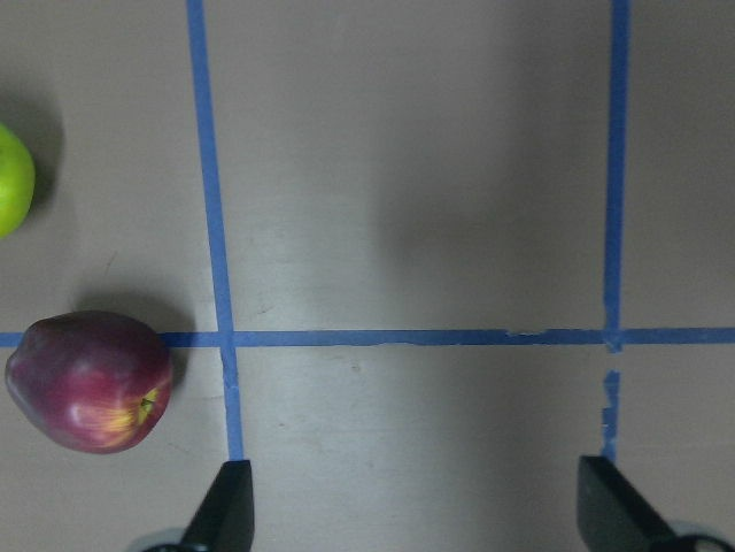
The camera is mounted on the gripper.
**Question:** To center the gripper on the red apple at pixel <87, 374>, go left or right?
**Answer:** Left

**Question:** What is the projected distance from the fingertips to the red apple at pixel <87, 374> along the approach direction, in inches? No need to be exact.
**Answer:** 4 in

